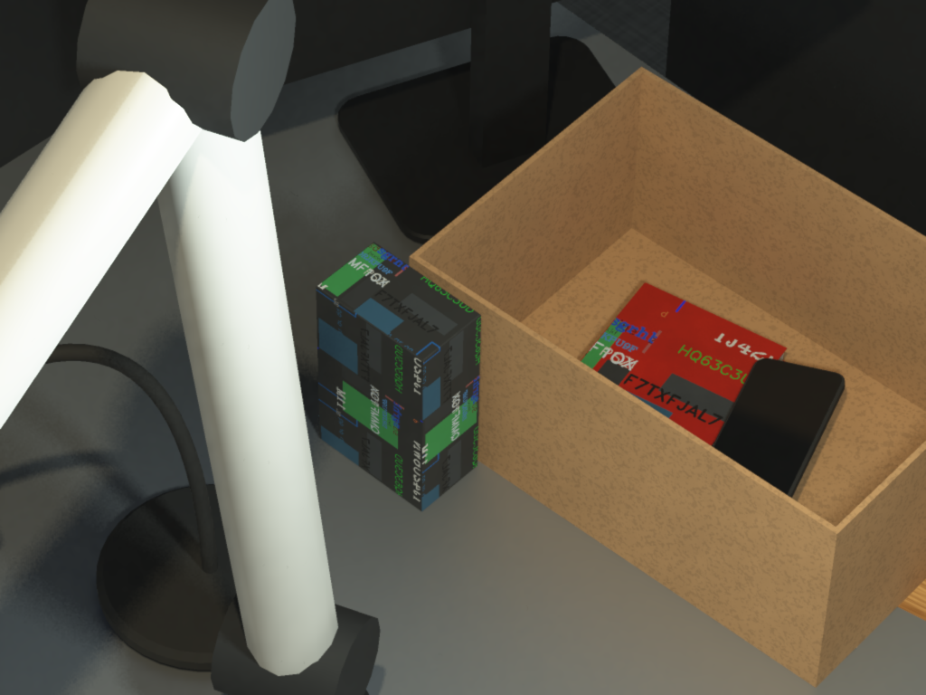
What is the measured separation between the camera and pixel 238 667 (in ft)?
8.053

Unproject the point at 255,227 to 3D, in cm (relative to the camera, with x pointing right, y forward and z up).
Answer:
(-11.3, 203.8, 6.6)

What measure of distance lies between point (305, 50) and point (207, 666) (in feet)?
1.594

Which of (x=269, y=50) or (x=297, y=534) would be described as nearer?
(x=269, y=50)

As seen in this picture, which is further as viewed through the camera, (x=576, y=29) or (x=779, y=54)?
(x=779, y=54)

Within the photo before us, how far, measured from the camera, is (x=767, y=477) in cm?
268.3

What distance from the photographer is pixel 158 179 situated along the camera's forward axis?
1.921 metres

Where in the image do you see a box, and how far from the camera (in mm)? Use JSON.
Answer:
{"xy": [398, 376], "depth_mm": 2616}

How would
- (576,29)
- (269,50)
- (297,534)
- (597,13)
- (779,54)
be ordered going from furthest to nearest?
(597,13)
(779,54)
(576,29)
(297,534)
(269,50)

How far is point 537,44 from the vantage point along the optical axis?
2.850 m

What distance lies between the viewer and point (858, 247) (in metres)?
2.712

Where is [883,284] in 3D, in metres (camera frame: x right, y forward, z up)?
(0.306, 2.717, 0.046)

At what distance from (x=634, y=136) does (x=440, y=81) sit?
23.5 centimetres

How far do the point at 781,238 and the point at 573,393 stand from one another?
261 mm

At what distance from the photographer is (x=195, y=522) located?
2671mm

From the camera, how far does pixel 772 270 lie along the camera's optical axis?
2.799 m

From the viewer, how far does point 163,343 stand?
9.218 feet

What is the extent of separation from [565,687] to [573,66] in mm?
614
